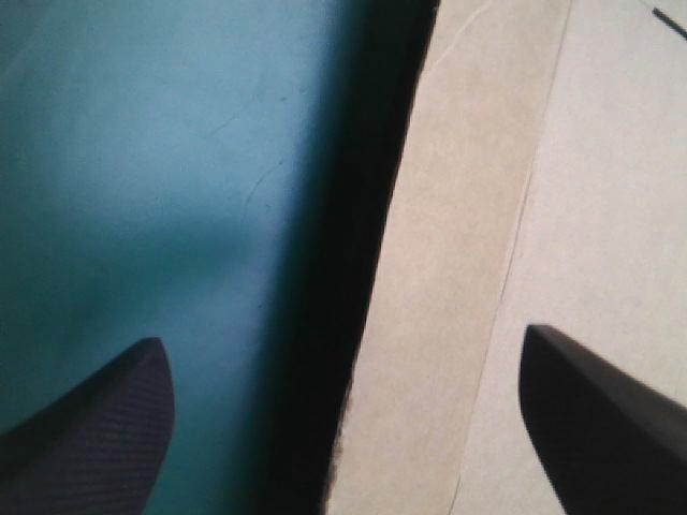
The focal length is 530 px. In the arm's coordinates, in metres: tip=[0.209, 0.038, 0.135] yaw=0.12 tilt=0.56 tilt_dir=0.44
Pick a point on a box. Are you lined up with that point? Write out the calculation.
Box: pixel (462, 215)
Where the gripper would land: (238, 295)
Gap right in the image ≈ 0.084 m
Gap up in the image ≈ 0.020 m
Image right, in the arm's axes = (cos(yaw), sin(yaw)) = (cos(0.12), sin(0.12)) = (0.993, 0.120)
Image up, in the arm's axes = (-sin(yaw), cos(yaw)) = (-0.120, 0.993)
Move = gap right × image right + gap up × image up = 0.084 × (0.993, 0.120) + 0.020 × (-0.120, 0.993) = (0.081, 0.030) m
New position = tip + move = (0.209, 0.038) + (0.081, 0.030) = (0.290, 0.068) m
Length of the move = √(0.081² + 0.030²) = 0.086 m
Lined up (within 0.02 m)? 0.086 ≥ 0.02, so no
